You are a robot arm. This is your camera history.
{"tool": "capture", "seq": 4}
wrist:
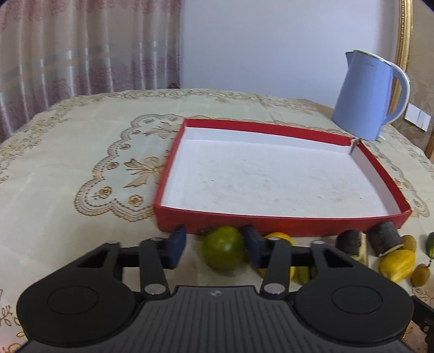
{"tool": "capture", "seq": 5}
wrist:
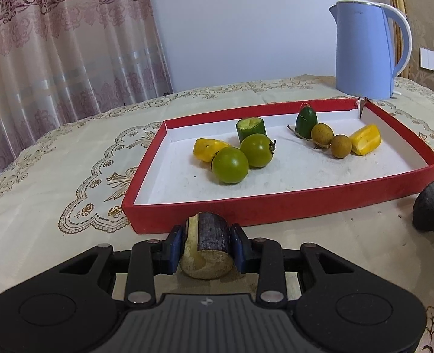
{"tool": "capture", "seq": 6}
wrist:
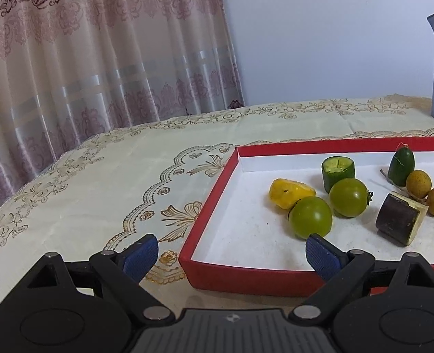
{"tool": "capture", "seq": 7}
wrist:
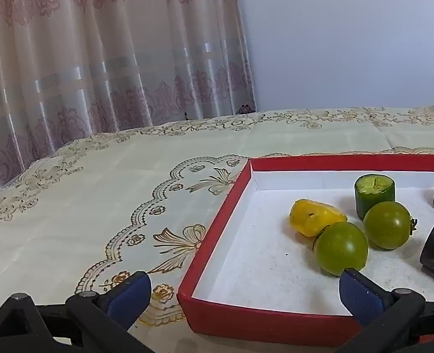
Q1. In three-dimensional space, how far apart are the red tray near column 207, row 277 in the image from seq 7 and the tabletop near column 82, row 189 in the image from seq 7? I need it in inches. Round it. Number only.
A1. 12

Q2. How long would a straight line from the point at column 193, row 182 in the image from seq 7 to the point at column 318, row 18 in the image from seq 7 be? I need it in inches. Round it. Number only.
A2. 39

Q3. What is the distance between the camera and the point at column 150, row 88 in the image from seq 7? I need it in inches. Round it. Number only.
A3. 39

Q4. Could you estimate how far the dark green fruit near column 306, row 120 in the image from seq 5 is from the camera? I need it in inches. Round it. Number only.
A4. 10

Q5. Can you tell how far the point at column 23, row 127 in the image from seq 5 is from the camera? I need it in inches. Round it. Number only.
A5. 25

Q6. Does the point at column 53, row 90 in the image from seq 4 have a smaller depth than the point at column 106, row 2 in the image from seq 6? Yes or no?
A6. yes

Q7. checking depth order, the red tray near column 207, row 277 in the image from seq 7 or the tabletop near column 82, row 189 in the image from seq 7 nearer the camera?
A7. red tray

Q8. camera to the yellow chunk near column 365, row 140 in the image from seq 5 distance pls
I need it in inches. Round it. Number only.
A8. 9

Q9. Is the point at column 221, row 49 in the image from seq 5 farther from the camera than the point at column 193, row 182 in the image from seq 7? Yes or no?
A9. yes

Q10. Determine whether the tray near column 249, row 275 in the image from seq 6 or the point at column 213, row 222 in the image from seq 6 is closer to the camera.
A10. tray near column 249, row 275 in the image from seq 6

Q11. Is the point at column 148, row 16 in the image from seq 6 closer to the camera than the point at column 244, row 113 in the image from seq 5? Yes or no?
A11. no

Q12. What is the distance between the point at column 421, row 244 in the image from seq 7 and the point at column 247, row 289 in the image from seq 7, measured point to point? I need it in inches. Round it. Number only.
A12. 5

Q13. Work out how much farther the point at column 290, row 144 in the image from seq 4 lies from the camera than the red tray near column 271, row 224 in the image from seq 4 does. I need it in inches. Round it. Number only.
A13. 6

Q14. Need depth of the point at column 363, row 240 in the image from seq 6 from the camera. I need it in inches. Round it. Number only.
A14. 7

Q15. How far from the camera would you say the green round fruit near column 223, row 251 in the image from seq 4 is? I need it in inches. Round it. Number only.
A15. 6

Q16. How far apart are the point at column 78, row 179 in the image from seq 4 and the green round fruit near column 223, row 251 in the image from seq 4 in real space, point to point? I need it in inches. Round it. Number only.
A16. 8

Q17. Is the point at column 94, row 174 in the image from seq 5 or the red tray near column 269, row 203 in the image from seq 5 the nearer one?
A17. red tray near column 269, row 203 in the image from seq 5

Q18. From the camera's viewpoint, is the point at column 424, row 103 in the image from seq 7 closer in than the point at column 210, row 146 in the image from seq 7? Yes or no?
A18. no

